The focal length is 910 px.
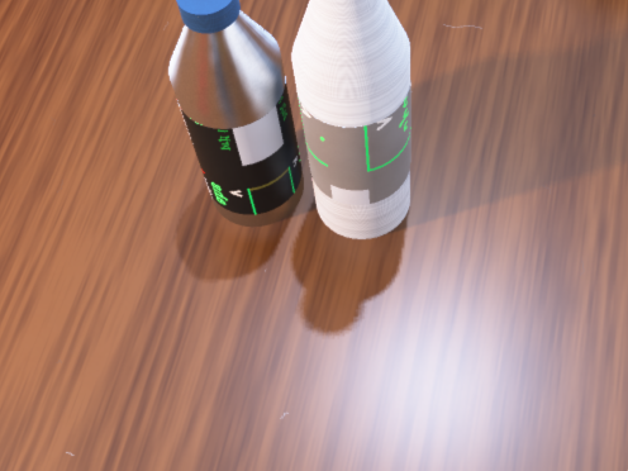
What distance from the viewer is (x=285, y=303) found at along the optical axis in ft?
1.813

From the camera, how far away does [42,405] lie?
533 millimetres

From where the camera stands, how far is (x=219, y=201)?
57.1 cm

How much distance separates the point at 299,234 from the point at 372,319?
0.075 m

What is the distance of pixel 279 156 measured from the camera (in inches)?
20.95

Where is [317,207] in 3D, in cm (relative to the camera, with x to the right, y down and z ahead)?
(0.2, -1.8, 58.0)

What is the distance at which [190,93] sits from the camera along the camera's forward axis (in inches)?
18.87

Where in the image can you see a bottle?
(236, 104)

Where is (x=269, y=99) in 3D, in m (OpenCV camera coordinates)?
(-0.024, -0.073, 0.489)

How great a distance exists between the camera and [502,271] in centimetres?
55.0

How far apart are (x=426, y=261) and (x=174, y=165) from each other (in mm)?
182

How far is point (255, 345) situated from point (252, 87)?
0.155 m

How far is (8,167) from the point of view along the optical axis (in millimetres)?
625

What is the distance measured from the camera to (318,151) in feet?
1.655
